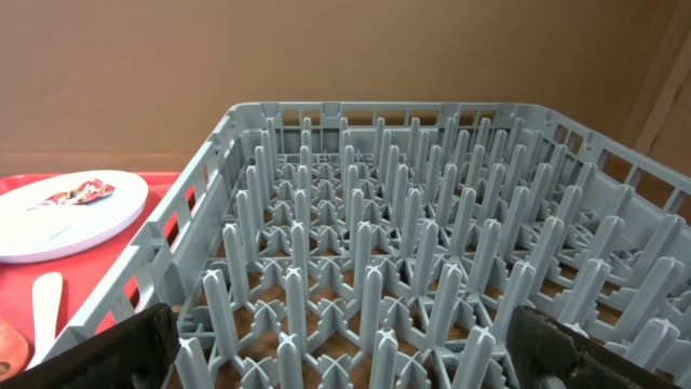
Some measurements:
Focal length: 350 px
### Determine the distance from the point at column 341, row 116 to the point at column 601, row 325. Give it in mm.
about 408 mm

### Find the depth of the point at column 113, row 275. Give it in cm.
about 21.2 cm

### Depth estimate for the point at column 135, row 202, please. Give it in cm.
about 43.4 cm

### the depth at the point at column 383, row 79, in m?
about 0.558 m

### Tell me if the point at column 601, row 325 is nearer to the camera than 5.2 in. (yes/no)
no

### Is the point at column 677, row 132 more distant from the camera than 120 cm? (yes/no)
no

